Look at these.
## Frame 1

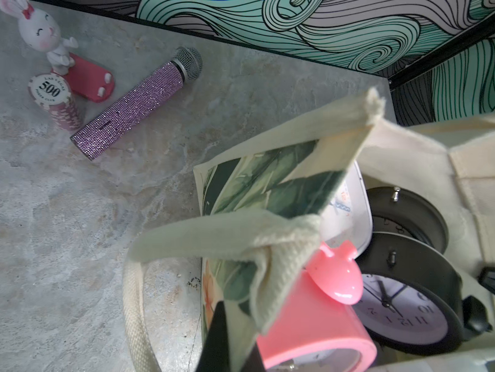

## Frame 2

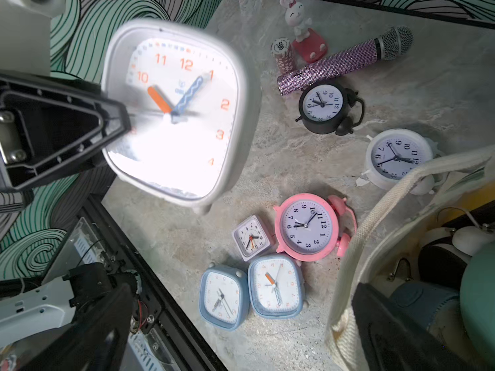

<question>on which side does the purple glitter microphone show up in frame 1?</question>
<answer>Left.</answer>
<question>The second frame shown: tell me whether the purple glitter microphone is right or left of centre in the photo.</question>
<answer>Right.</answer>
